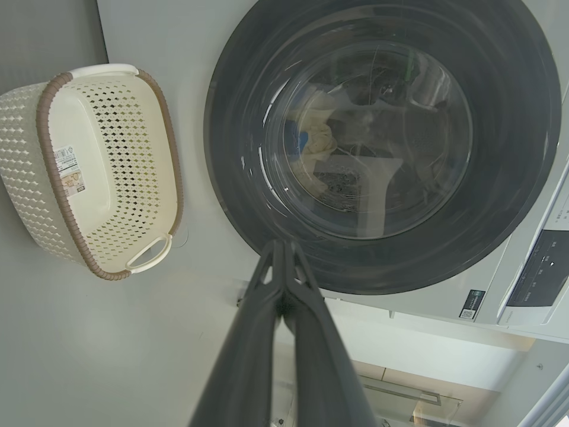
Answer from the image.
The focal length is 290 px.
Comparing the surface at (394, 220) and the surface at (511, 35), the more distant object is the surface at (394, 220).
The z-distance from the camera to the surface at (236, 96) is 43 cm.
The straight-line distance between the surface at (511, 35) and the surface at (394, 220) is 28 cm.
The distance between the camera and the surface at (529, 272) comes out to 46 cm.
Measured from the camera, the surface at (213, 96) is 42 cm away.
